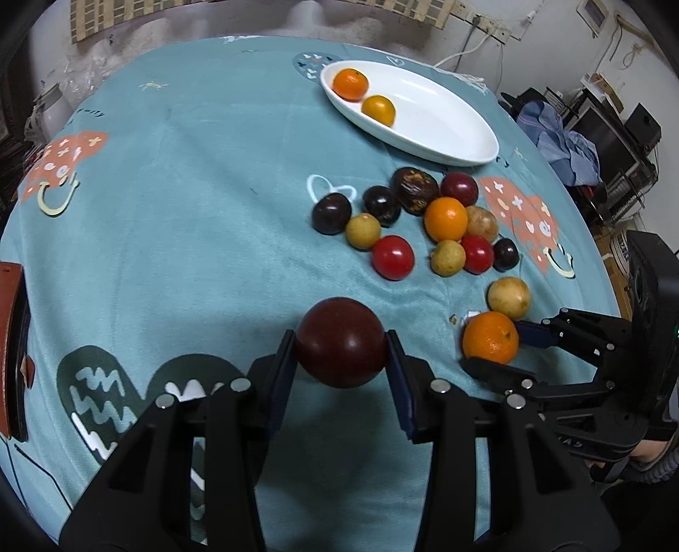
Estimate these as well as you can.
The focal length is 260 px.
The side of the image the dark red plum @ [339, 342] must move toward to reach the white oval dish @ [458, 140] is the right.
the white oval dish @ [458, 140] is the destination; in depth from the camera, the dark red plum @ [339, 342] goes farther
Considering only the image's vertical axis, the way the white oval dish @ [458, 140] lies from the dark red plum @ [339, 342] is up.
